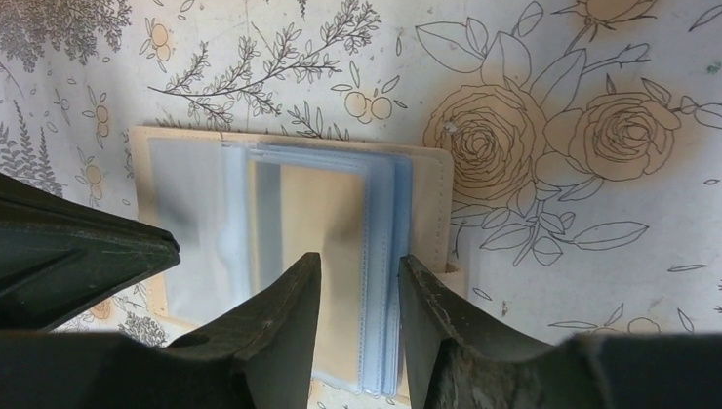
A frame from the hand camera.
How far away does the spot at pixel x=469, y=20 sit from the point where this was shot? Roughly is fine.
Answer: 13 cm.
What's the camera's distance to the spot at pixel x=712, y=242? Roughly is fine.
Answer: 12 cm.
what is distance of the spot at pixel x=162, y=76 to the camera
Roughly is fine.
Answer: 20 cm.
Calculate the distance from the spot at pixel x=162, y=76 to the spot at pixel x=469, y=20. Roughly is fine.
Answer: 14 cm.
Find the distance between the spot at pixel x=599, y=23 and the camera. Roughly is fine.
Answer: 12 cm.
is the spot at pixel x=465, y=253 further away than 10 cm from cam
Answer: Yes.
